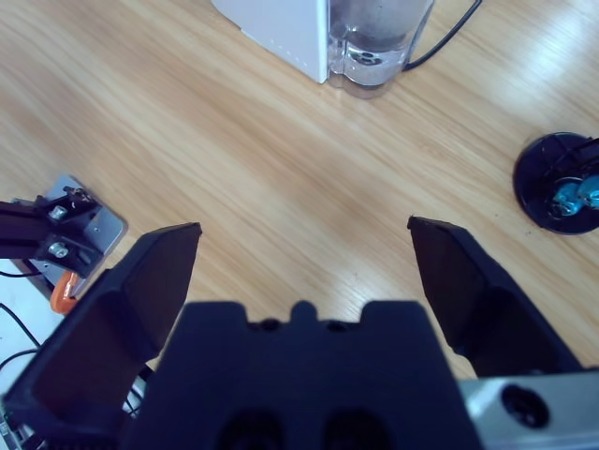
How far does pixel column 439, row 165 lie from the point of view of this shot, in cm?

30.9 centimetres

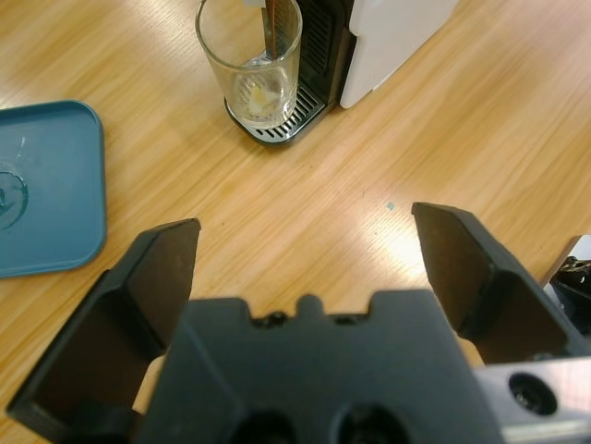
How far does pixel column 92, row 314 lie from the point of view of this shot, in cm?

6.6 centimetres

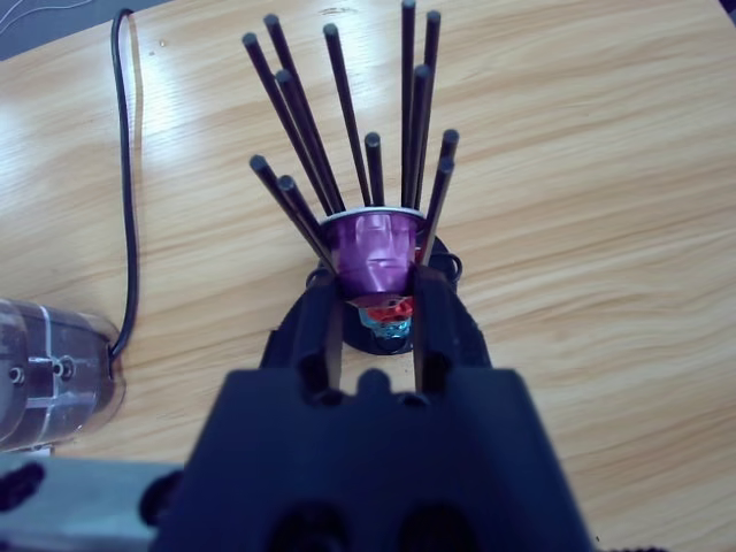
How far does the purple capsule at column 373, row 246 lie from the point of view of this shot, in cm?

10.8 centimetres

